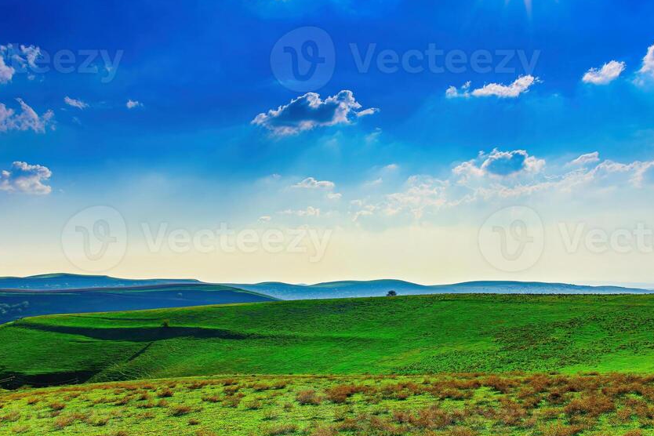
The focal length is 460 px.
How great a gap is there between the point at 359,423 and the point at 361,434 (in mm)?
1636

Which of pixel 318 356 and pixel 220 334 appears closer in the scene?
pixel 318 356

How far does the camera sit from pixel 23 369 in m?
62.8

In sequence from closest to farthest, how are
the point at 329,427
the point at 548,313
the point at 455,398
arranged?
the point at 329,427 → the point at 455,398 → the point at 548,313

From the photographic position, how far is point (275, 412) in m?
22.2

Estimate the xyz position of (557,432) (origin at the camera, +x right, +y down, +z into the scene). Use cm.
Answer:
(798, 750, 1482)

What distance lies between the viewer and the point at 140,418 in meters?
22.4

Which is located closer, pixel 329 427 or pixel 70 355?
pixel 329 427

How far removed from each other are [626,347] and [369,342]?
30.6m

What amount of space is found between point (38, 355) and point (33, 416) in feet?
168

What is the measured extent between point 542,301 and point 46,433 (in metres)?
70.9

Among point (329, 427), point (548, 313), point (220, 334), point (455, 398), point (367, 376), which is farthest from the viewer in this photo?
point (220, 334)

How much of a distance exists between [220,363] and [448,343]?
30.0m

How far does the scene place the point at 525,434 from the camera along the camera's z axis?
610 inches

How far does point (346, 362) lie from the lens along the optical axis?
5315 centimetres

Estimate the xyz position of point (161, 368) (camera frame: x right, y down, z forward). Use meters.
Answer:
(-21.92, 20.71, 62.09)

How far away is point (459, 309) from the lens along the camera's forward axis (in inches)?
2870

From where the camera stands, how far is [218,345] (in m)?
69.4

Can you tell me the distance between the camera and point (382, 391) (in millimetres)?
26203

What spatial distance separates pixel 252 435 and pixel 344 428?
3654mm

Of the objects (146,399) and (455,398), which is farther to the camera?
(146,399)

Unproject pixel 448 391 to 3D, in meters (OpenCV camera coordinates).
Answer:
(6.78, 9.73, 24.26)

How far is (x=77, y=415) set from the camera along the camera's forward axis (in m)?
23.7
